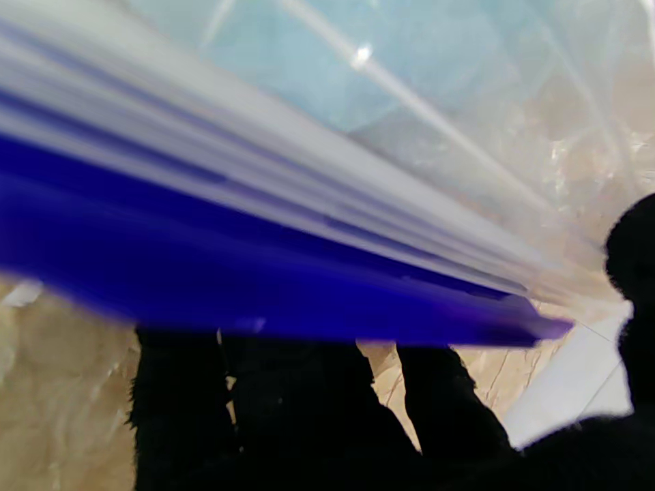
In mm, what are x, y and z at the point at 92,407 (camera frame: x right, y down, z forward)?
(-72, 50, 122)

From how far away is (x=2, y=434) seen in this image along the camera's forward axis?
0.370 ft

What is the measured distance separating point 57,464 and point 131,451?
0.067ft

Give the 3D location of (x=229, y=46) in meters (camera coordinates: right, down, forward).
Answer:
(-0.024, -0.050, 0.096)

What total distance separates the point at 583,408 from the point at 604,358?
51mm

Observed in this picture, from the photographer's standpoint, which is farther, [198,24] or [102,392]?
[102,392]

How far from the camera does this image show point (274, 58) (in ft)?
0.33

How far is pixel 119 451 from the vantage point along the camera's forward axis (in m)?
0.14

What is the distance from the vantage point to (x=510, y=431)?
13.20 inches

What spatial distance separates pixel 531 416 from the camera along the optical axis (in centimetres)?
33.2

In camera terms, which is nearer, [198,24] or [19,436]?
[198,24]

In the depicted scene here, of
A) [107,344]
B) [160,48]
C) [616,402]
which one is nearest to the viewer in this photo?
[160,48]

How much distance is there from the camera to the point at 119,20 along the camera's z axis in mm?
84

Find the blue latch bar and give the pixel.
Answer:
(215,286)

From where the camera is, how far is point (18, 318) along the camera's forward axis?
0.334 feet

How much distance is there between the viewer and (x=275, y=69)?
0.10 m
